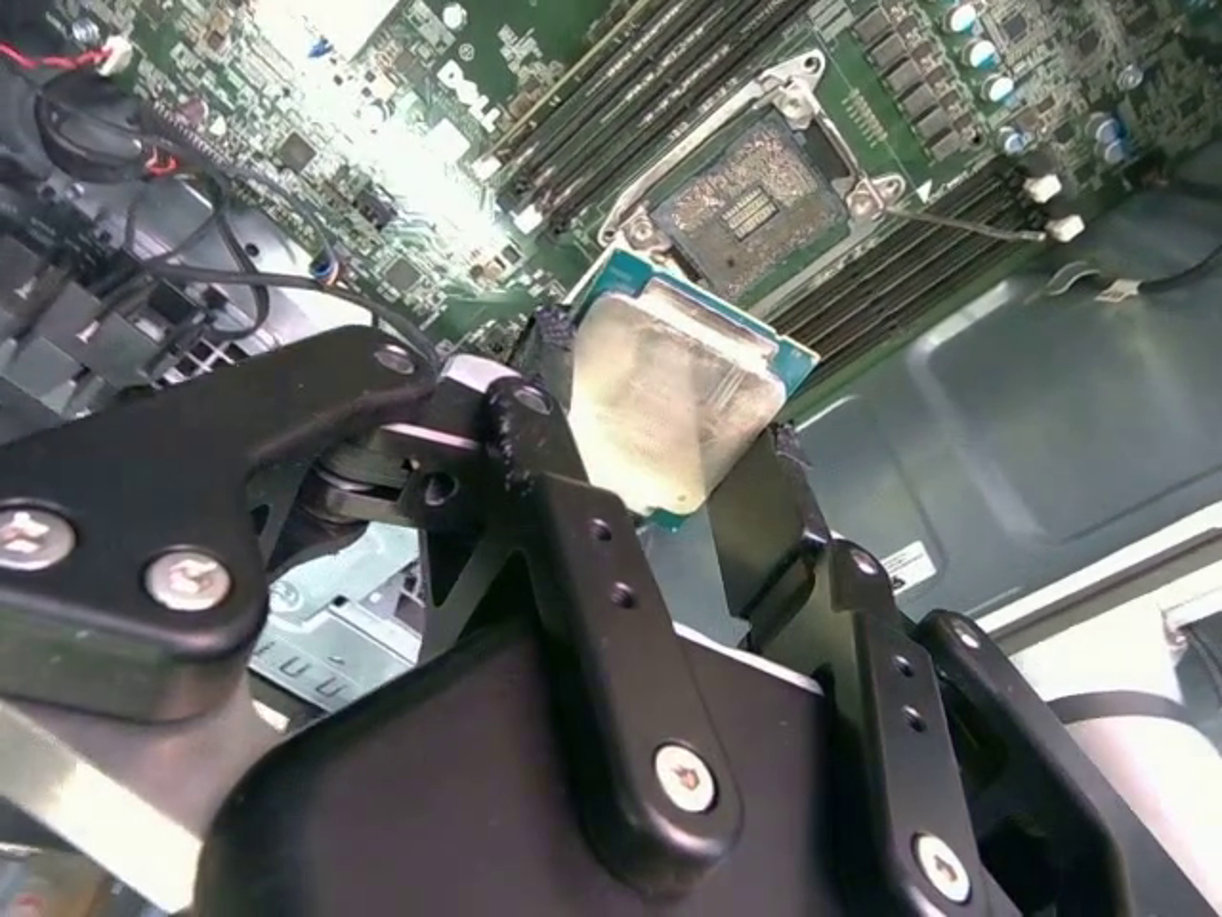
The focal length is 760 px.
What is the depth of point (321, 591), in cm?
30.2
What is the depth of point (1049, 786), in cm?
9.0
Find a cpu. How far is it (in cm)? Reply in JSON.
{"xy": [673, 405], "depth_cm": 14.6}
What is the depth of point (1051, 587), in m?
0.20
